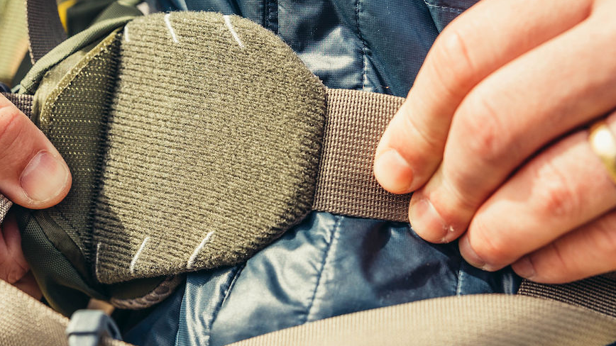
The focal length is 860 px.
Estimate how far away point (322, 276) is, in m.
0.27
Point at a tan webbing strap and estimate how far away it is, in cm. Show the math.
Position in the image: (355, 157)
Edge pixels: (354, 90), (358, 216)
Size in pixels = sqrt((358 - 354)**2 + (216 - 90)**2) = 126 px
Actual size ~ 4.1 cm
Distance from the camera = focal length * actual size / size in pixels = 860 * 4.1 / 126 = 28.0 cm
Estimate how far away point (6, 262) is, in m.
0.31
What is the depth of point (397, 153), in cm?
26.8
